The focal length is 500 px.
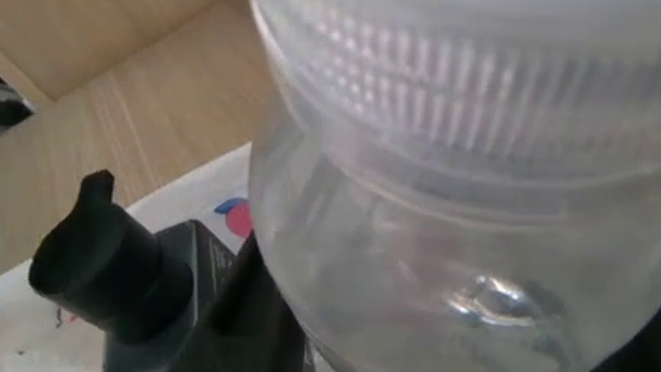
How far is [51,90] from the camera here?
0.55m

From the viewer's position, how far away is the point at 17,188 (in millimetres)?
441

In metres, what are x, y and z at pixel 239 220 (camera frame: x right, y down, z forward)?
(-0.043, 0.017, 0.252)

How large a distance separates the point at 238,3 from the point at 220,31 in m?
0.05

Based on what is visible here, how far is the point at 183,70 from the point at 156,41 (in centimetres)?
9.7

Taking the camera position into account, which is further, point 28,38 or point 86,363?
point 28,38

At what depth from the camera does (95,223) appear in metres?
0.15

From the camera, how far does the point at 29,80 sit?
1.756 feet

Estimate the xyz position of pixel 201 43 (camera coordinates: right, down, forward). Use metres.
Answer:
(-0.121, -0.137, 0.507)

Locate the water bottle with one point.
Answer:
(497, 226)

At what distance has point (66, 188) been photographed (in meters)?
0.41

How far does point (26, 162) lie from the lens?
1.525 ft

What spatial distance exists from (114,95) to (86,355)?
30.4 centimetres

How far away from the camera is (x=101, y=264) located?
14.4 centimetres

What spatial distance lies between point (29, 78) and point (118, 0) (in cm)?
11.7

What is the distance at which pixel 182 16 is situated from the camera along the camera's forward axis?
1.789 ft

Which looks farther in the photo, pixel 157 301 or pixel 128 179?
pixel 128 179

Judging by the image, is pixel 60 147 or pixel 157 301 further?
pixel 60 147
